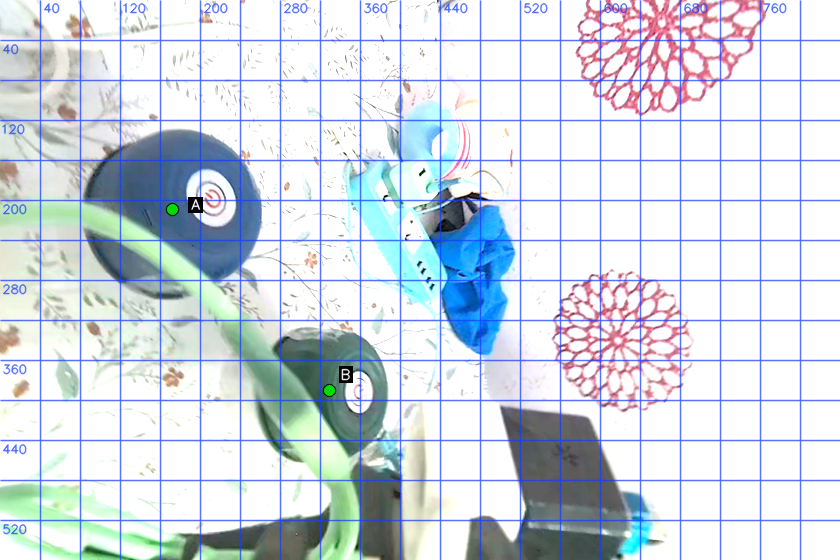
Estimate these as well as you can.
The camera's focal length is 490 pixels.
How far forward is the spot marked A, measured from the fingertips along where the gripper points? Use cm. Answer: Approx. 17 cm.
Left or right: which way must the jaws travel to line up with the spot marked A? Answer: Left.
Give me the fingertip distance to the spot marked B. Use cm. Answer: Approx. 22 cm.
